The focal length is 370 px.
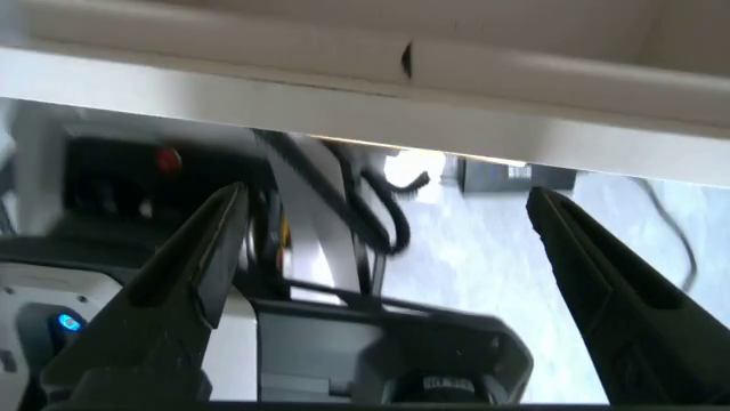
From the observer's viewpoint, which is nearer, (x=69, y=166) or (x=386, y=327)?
(x=386, y=327)

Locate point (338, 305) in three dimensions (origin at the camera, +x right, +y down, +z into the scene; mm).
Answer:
(-19, 77, 282)

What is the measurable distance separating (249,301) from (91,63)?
0.180m

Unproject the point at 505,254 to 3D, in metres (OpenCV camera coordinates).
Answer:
(0.309, 0.110, 0.811)

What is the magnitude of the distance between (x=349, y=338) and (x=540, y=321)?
0.778m

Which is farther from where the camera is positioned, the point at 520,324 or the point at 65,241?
the point at 520,324

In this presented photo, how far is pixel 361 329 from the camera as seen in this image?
278mm

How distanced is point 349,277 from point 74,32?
0.426m

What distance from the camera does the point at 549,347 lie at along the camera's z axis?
3.076 ft

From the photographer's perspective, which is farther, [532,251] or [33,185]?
[532,251]

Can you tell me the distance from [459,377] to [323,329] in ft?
0.348

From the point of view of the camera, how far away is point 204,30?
15.3 cm

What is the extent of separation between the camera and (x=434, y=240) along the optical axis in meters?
0.802

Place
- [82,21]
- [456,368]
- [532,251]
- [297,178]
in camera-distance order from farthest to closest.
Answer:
[532,251] → [297,178] → [456,368] → [82,21]

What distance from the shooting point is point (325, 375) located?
291 millimetres

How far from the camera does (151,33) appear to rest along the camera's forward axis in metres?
0.154

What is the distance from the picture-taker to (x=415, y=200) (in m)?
0.761

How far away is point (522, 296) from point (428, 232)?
287 millimetres

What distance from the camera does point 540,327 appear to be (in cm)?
90.8

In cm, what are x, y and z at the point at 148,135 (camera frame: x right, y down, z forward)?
(-25.8, -8.2, 44.6)

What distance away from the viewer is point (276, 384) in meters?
0.292

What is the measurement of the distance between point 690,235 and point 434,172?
1.902 feet

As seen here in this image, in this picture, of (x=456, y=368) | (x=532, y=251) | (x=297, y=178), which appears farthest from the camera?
(x=532, y=251)
